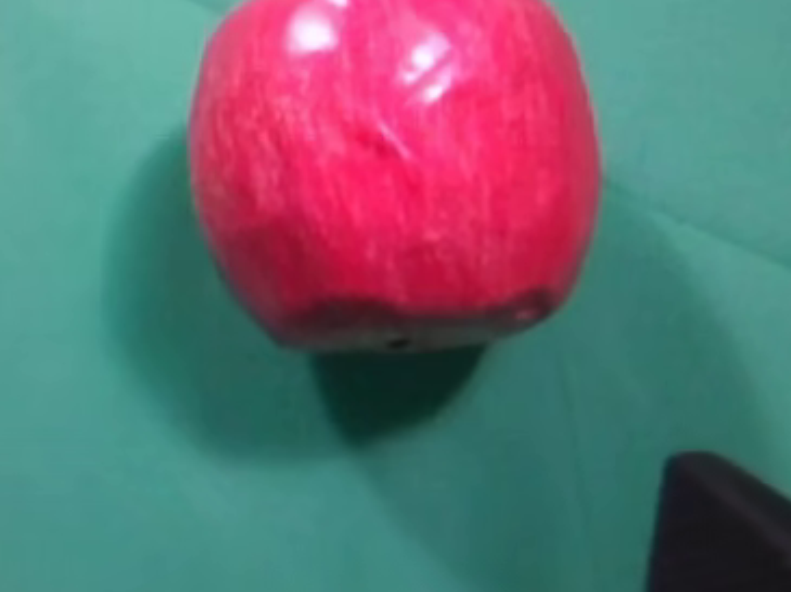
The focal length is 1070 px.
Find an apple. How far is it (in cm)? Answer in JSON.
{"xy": [397, 148], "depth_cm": 16.8}
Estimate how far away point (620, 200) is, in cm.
23.9
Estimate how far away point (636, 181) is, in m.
0.240
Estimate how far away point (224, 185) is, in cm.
18.5
